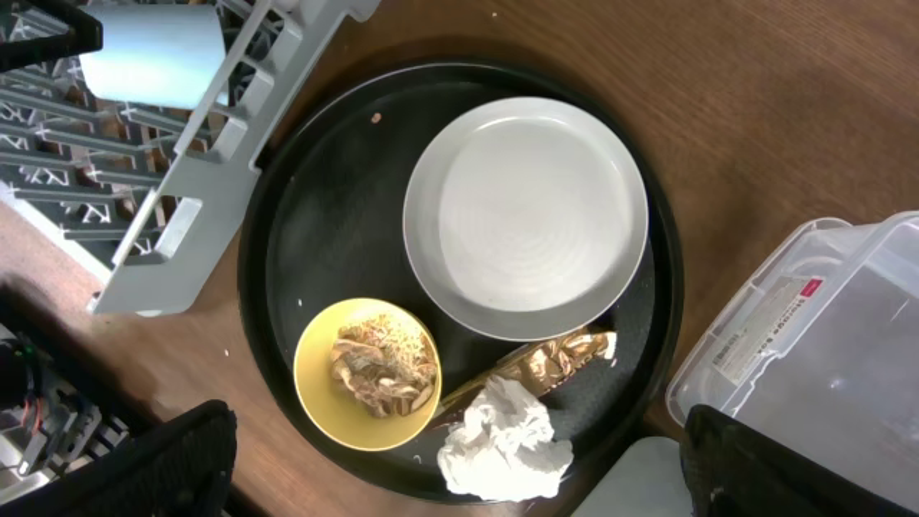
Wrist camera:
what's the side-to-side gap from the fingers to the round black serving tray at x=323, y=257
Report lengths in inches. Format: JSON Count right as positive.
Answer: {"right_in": -4.6}
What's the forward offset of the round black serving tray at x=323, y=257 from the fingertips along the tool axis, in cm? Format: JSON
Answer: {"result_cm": 30.0}
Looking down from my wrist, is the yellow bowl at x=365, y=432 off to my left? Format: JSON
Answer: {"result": true}
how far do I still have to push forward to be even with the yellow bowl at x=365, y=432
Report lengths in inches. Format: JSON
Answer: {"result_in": 8.4}
